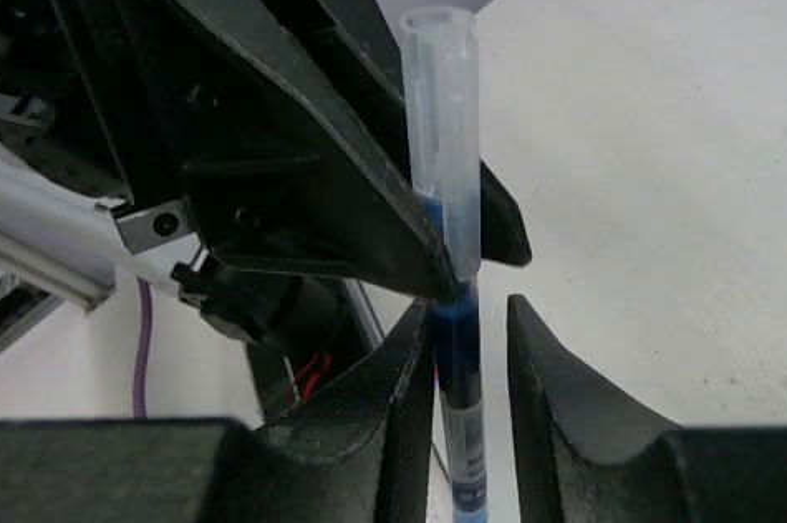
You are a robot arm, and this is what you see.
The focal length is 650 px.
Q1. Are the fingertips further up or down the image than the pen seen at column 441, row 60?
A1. down

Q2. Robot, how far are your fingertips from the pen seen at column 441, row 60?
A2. 70 millimeters

